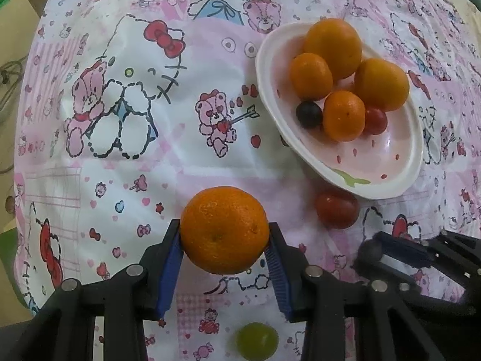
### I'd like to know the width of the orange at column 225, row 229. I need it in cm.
~4.2 cm

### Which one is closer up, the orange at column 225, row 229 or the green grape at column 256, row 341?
the orange

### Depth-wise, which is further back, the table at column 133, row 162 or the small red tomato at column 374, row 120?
the small red tomato

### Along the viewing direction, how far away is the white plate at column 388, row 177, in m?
~0.168 m

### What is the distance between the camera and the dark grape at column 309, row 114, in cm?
~17.7 cm

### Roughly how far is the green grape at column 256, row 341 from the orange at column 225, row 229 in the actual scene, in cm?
~9.3 cm

